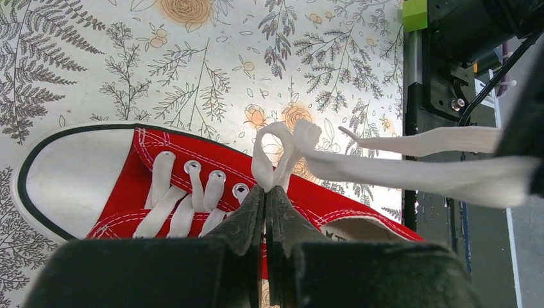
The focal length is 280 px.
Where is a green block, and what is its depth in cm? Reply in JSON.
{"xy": [420, 25], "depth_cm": 32.2}
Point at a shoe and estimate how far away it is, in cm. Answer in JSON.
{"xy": [116, 179], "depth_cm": 14.8}
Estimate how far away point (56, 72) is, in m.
0.192
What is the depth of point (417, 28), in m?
0.326
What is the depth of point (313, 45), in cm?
27.5
